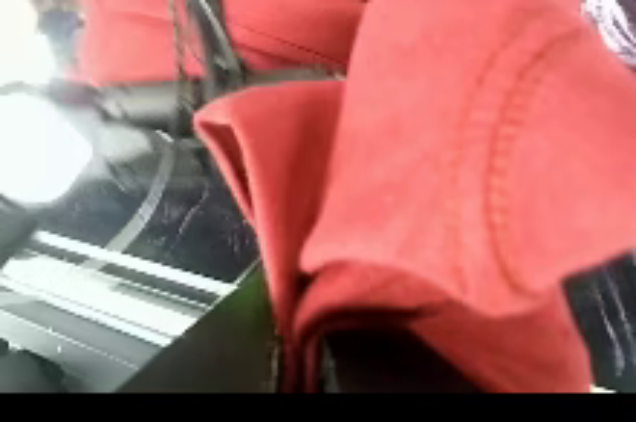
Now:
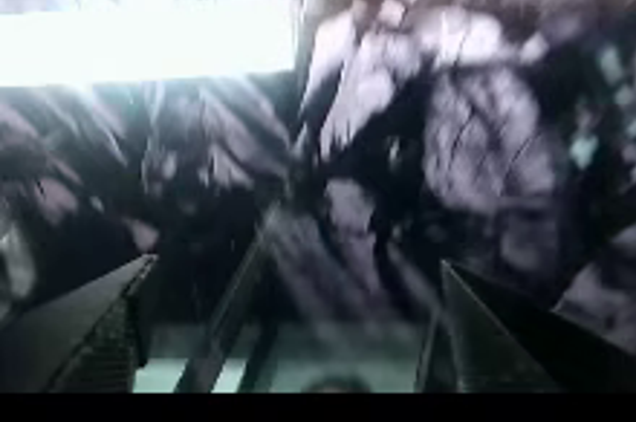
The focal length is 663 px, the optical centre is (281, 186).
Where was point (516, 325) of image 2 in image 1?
on the gripper
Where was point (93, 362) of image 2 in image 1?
on the gripper
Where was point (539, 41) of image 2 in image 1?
out of view
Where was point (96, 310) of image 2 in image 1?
on the gripper
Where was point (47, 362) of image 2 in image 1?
on the gripper
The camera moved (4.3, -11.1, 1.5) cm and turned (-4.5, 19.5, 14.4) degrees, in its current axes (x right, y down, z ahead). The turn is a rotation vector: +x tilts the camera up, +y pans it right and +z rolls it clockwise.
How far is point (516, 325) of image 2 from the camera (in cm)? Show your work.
In image 1: it moves with the camera, so can't triangulate
Estimated depth ≈ 12.6 cm
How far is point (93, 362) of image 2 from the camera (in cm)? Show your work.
In image 1: it moves with the camera, so can't triangulate
Estimated depth ≈ 12.5 cm
